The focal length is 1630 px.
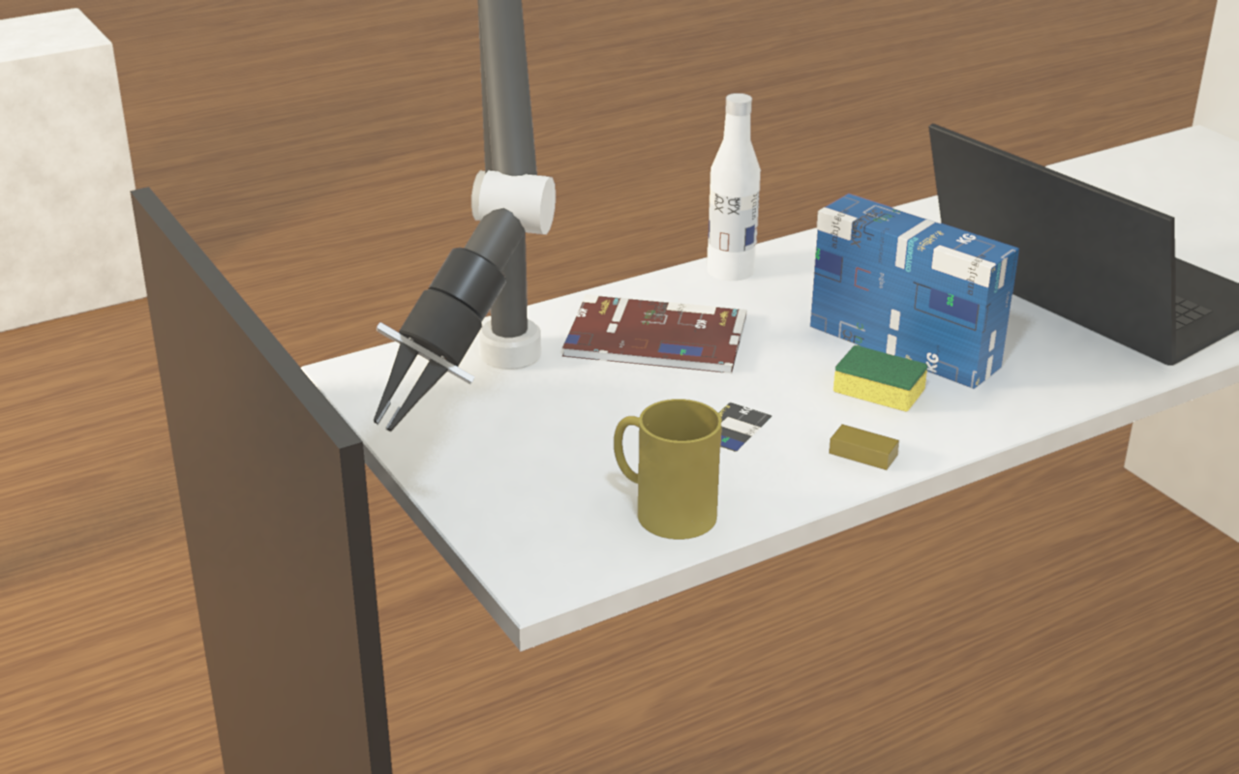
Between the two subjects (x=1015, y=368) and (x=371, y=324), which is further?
(x=371, y=324)

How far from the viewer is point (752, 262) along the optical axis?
2.051 metres

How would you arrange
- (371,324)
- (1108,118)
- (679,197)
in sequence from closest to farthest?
(371,324)
(679,197)
(1108,118)

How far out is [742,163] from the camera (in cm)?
197.4

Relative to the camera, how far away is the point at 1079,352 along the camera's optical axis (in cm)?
190.0

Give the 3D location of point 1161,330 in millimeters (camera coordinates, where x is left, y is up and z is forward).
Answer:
(-613, 64, 1846)

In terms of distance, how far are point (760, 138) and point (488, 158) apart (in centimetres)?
243.5

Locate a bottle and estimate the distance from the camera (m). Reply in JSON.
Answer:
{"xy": [734, 197], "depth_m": 1.990}

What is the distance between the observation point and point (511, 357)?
6.056 feet

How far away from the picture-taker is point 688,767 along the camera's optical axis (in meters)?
2.211

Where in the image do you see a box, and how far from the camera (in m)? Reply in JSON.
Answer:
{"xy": [913, 288], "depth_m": 1.826}

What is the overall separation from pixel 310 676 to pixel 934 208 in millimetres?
1129

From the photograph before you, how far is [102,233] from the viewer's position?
3.239 meters

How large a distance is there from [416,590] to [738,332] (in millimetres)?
860

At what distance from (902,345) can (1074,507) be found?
1007 mm

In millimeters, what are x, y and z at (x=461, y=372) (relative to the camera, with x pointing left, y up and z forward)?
(145, 13, 1495)

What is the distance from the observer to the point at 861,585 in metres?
2.553

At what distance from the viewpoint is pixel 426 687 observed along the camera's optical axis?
7.695 ft

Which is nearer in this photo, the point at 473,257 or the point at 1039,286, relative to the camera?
the point at 473,257
